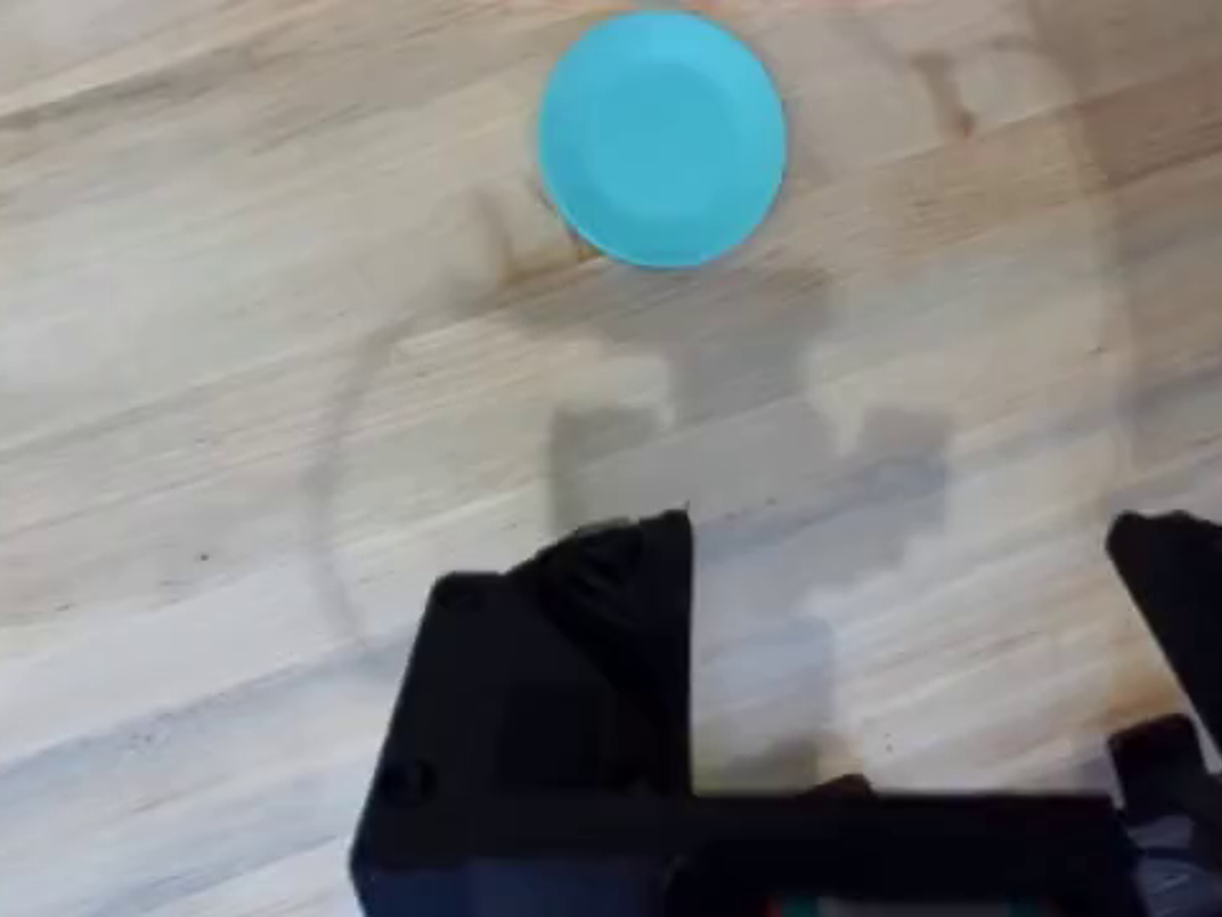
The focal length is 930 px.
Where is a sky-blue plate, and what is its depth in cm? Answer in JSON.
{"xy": [663, 113], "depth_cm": 43.2}
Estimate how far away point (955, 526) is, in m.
0.47
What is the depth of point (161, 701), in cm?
44.4
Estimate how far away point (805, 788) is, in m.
0.48
